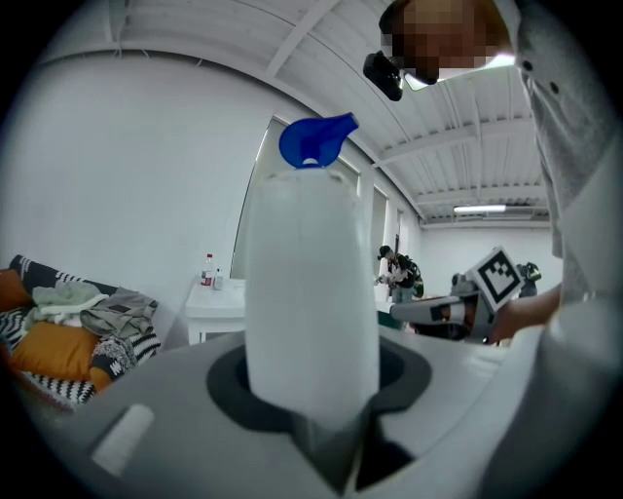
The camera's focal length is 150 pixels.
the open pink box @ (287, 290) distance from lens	Can't see any open pink box
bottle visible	Yes
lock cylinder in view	No
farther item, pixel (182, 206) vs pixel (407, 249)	Pixel (407, 249)
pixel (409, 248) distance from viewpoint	322 centimetres
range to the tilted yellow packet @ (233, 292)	Tilted yellow packet not found
